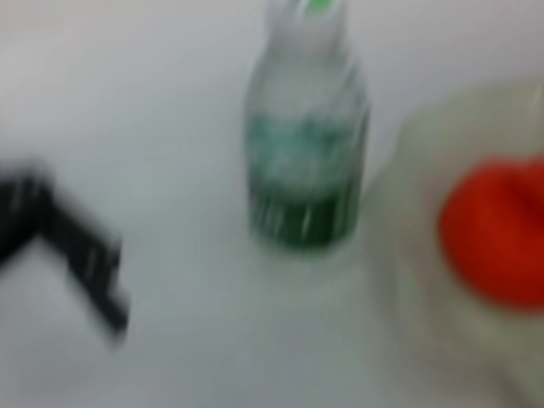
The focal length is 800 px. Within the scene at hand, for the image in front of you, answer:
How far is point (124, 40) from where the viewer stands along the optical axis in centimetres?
55.8

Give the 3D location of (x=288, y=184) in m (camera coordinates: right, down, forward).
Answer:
(0.008, -0.009, 0.393)

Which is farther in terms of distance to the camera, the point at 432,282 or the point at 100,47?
the point at 100,47

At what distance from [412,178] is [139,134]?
0.17 metres

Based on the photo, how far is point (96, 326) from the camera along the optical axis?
41.8 cm

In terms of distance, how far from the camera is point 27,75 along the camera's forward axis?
1.758 feet

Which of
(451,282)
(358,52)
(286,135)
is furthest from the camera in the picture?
(358,52)

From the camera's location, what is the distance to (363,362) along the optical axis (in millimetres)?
405

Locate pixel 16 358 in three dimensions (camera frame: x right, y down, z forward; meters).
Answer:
(-0.130, 0.079, 0.406)

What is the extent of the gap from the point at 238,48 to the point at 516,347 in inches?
10.65

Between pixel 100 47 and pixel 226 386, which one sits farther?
pixel 100 47

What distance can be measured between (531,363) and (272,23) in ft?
0.69

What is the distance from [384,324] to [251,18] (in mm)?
256

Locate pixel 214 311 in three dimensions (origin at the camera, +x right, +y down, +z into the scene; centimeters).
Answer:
(-3.1, 5.7, 42.3)

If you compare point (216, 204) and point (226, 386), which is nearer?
point (226, 386)

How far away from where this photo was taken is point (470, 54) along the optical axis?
54.6 cm

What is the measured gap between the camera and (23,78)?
53.5cm

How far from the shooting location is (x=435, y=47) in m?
0.55

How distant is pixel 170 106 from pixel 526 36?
9.53 inches

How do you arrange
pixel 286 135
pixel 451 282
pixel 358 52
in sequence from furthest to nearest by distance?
1. pixel 358 52
2. pixel 451 282
3. pixel 286 135

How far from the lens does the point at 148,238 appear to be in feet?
1.49

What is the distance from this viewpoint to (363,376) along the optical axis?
1.312ft

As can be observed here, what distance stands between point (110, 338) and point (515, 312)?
0.21 meters
